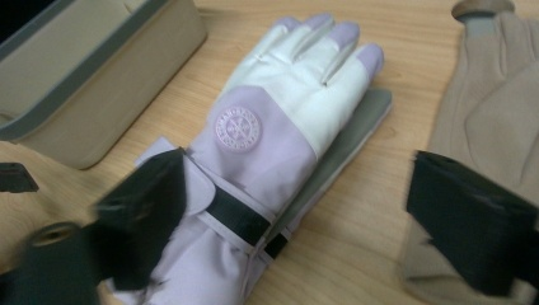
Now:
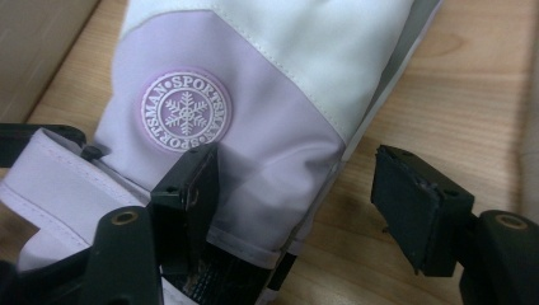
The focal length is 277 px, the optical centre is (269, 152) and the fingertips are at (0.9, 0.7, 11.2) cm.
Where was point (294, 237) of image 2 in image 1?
[286, 224]
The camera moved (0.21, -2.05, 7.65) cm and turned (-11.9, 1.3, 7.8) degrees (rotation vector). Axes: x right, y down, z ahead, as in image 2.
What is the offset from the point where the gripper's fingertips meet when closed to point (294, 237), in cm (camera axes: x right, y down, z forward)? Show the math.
Same point in image 1: (286, 224)
Lens distortion: small
With the camera's turn undone = (286, 224) rotated by (11.9, -1.3, -7.8) degrees = (285, 163)
Disparity in y = 163 - 237 = -74 px
Pixels from centre = 163 - 152 = 11 px
Depth = (focal length * move down - pixels from centre * move ahead) / disparity = (277 * (-2.05) - 11 * 7.65) / (-74) = (-567.85 - 84.15) / (-74) = -652 / (-74) = 8.8 cm
Right of the camera = (x - centre x) * depth / focal length = (294 - 269) * 8.8 / 277 = 0.8 cm
Down from the camera = (y - centre y) * depth / focal length = (237 - 152) * 8.8 / 277 = 2.7 cm
From the fingertips = (right, down, depth) - fingertips = (0.8, 2.7, 8.8) - (0.9, 0.7, 11.2) = (-0.1, 2.0, -2.4) cm
Between the fingers? maybe
